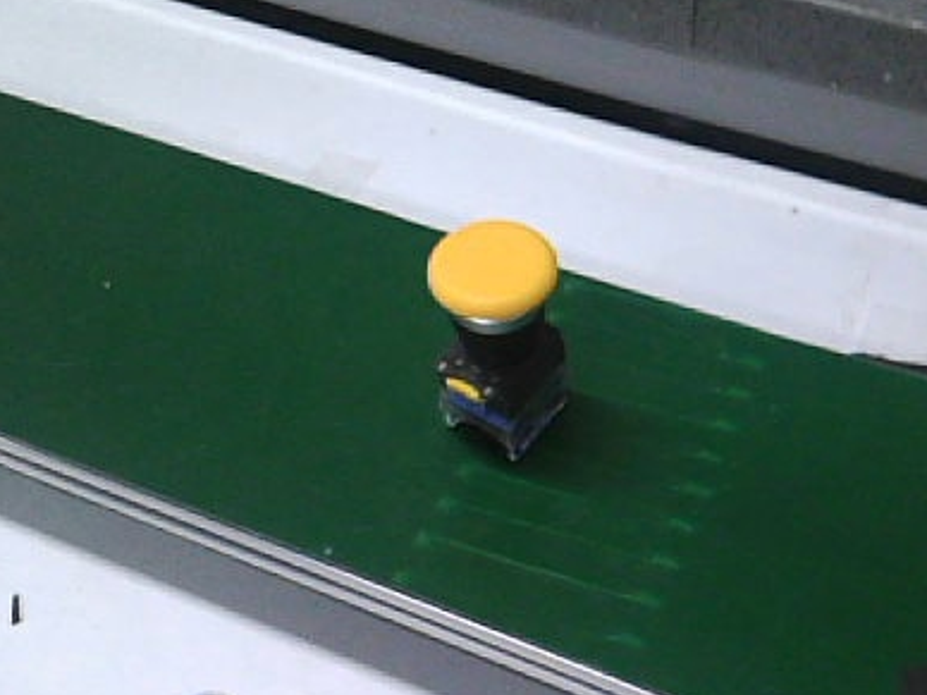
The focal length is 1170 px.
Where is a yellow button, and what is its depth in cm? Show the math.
Position in the image: (493, 271)
Edge pixels: (428, 271), (557, 271)
Apparent span = 557 - 428 = 129 px
Physical span ≈ 3.6 cm
Depth = focal length · physical span / apparent span = 1170 · 3.6 / 129 = 32.7 cm
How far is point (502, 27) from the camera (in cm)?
58.1
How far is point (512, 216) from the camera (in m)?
0.556
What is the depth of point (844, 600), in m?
0.359
